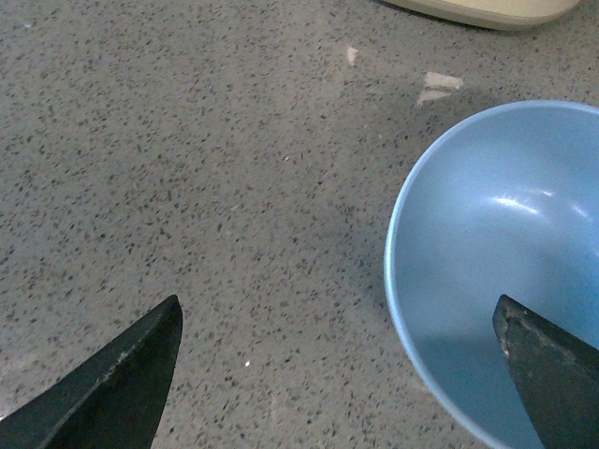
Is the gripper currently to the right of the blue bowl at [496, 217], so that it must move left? No
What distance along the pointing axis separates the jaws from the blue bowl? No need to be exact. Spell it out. Nine centimetres
